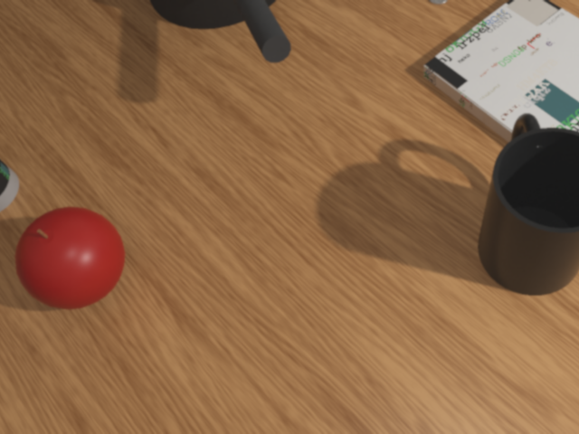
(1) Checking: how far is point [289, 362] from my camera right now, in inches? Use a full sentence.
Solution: The camera sees point [289, 362] at a depth of 17.4 inches.
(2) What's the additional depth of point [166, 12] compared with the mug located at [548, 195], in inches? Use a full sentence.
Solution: Measured from the camera, point [166, 12] sits behind the mug located at [548, 195] by 7.2 inches.
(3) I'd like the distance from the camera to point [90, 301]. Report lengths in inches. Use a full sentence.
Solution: The image puts point [90, 301] at a depth of 18.1 inches.
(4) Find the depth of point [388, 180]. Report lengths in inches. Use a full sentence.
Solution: Along the camera's viewing axis, point [388, 180] is 19.6 inches out.
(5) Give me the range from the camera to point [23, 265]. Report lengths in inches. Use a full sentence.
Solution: The depth of point [23, 265] is 17.4 inches.
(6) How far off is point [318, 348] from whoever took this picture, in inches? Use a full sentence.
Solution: Point [318, 348] is at a depth of 17.4 inches.
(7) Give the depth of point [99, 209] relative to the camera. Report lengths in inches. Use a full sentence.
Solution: Point [99, 209] is at a depth of 21.1 inches.
